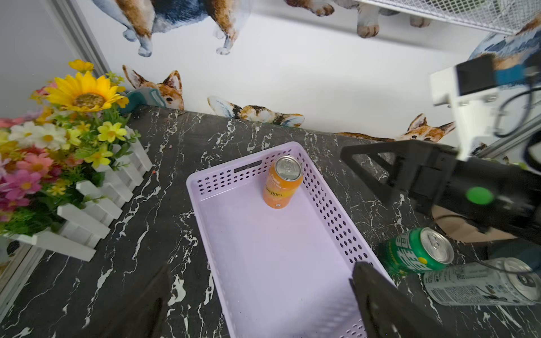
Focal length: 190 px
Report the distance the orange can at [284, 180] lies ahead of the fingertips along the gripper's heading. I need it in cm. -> 22.9 cm
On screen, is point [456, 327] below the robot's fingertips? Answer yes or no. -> Yes
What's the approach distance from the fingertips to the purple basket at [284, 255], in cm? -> 19.8 cm
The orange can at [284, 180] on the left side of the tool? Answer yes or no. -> No
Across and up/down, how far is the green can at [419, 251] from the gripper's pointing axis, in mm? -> Right by 257 mm and down by 173 mm
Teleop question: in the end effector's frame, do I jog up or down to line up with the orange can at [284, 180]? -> Down
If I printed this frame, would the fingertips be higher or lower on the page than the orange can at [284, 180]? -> Lower
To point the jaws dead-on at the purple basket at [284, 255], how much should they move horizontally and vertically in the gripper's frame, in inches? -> Right by 1.6 in and down by 9.1 in
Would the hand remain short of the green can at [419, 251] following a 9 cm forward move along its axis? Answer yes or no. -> Yes
